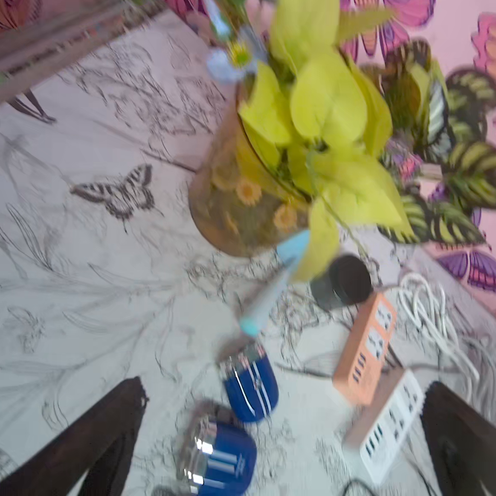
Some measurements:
Quick one: is the pale pink plug adapter at (355, 377) under 4 cm wide?
=> No
What is the maximum extent of the white power strip at (372, 441) (cm)?
=> ~16.1 cm
Please estimate the real-world length of the pale pink plug adapter at (355, 377), taking its longest visible dimension. [cm]
=> ~16.2 cm
